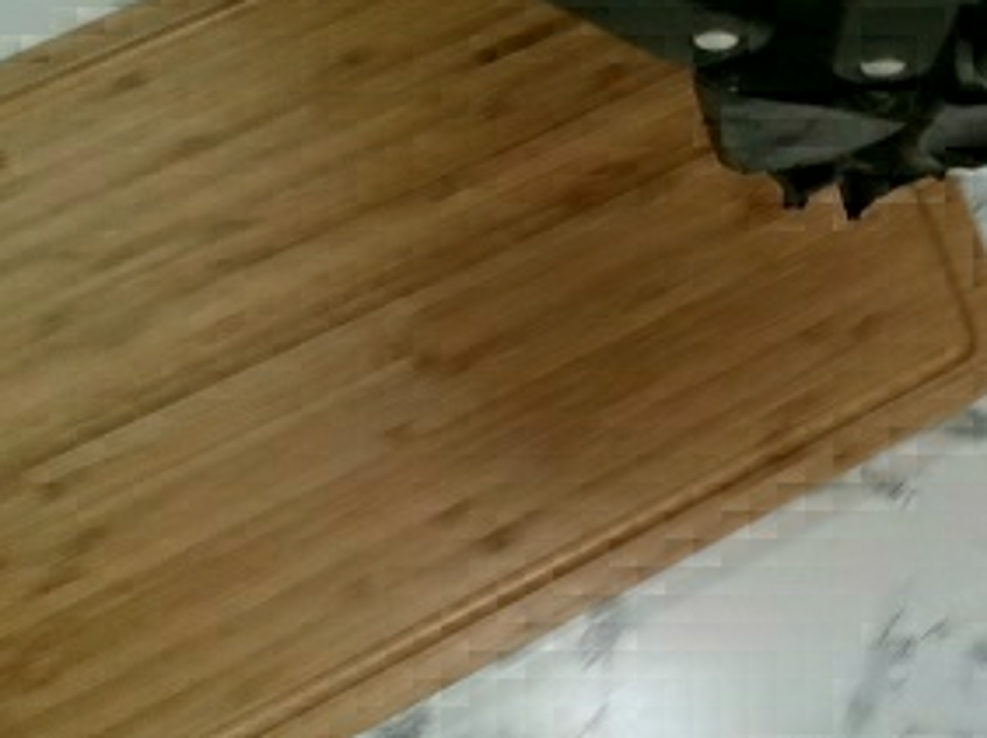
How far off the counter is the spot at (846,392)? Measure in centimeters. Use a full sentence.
Relative to the counter, the height of the spot at (846,392) is 1.6 cm.
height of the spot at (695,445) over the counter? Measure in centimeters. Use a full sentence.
The spot at (695,445) is 1.5 cm above the counter.
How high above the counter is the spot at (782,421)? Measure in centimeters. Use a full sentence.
The spot at (782,421) is 1.5 cm above the counter.
